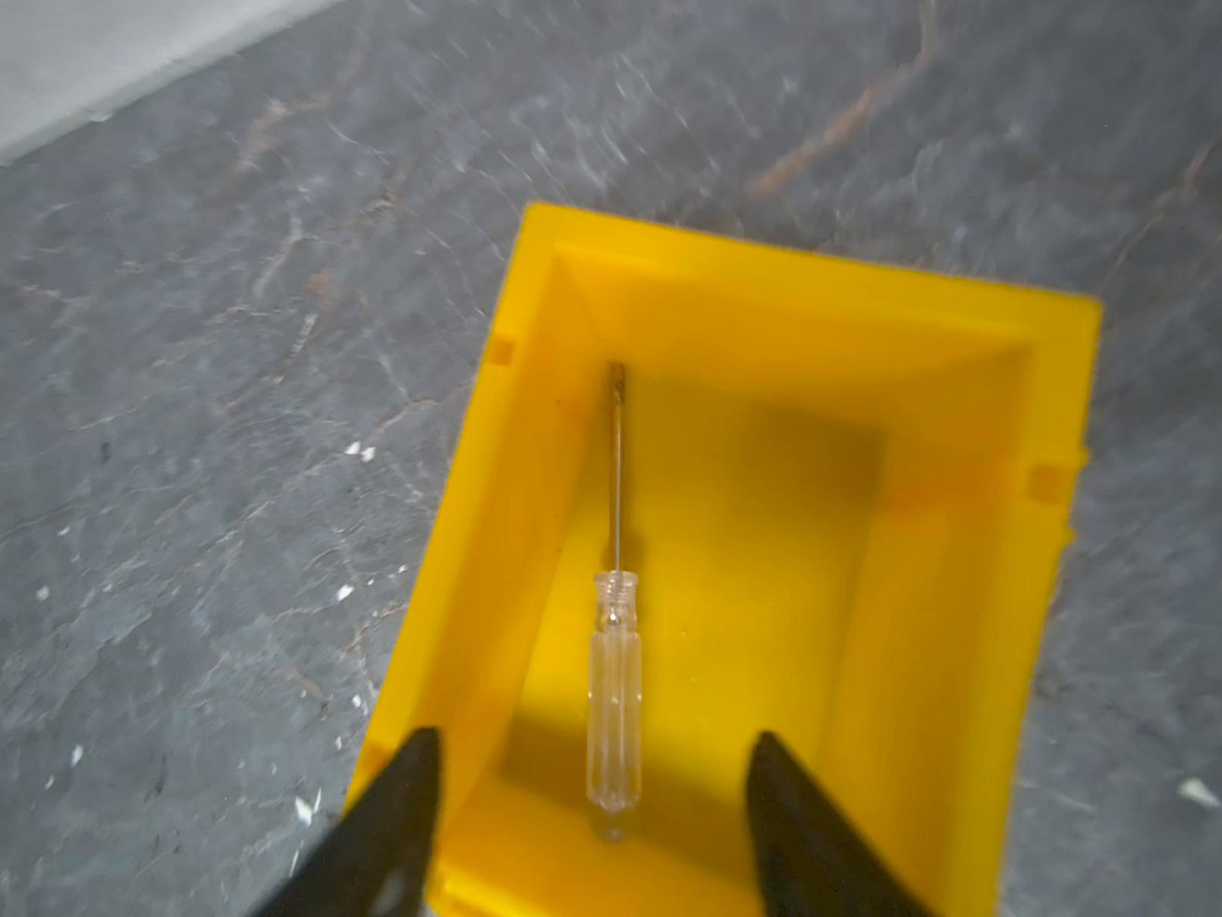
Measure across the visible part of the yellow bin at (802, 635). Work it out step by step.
Real size ≈ 12.1 cm
Opposite edges: (428, 548), (1036, 653)
Size in pixels = √((1036 - 428)² + (653 - 548)²) = 617 px
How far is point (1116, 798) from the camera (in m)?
0.149
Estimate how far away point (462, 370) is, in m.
0.207
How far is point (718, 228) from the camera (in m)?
0.197
